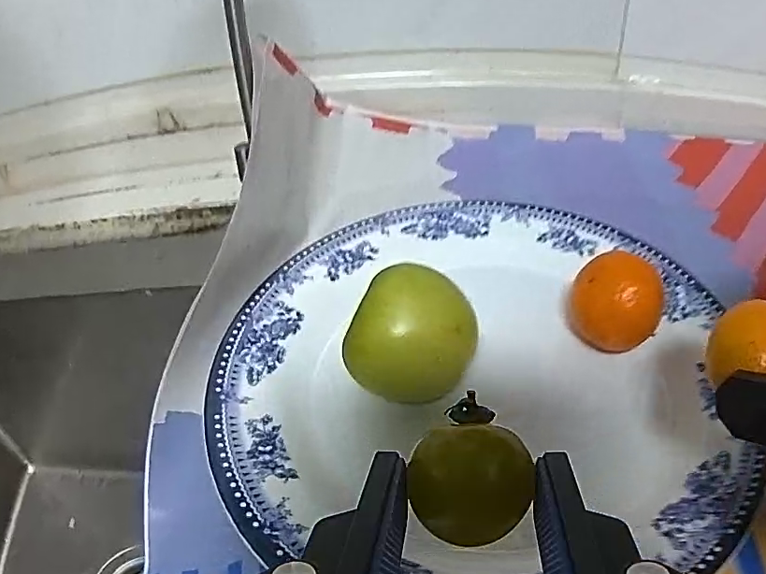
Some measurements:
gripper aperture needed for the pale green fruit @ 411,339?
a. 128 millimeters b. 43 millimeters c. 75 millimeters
b
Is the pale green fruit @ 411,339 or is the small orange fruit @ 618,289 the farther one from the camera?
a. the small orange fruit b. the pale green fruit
a
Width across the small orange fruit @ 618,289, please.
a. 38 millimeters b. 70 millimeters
a
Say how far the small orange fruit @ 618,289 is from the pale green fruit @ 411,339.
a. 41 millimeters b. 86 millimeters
b
